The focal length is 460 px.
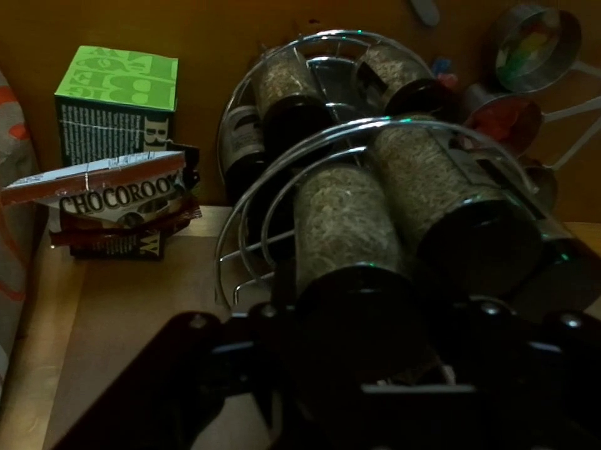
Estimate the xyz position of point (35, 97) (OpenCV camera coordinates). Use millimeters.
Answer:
(-201, -97, 338)

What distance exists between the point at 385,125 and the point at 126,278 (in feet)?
0.76

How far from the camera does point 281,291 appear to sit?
0.14 m

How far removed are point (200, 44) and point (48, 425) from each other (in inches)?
10.88

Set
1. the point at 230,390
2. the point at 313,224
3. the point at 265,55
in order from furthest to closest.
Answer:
the point at 265,55 > the point at 313,224 > the point at 230,390

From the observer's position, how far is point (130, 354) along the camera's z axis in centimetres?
30.6

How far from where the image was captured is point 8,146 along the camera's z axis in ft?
0.94

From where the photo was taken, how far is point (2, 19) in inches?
12.21

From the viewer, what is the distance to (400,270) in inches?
5.84

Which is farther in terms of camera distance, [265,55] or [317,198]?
[265,55]

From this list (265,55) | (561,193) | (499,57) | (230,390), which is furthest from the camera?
(561,193)

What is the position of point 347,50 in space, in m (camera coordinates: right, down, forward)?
(0.035, -0.129, 0.343)

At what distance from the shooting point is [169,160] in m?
0.25

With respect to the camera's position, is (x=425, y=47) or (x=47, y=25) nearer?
(x=47, y=25)

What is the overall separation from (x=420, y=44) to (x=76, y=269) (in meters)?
0.32

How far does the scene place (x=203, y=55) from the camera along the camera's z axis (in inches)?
13.54

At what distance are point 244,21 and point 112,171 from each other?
160 mm

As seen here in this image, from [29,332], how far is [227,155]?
183 millimetres

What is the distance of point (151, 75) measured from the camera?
0.984ft

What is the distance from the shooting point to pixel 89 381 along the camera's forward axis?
28.8 cm

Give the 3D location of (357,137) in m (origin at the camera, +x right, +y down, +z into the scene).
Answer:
(0.028, -0.043, 0.229)

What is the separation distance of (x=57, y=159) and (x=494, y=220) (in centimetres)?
34.3

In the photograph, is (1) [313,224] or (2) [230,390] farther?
(1) [313,224]
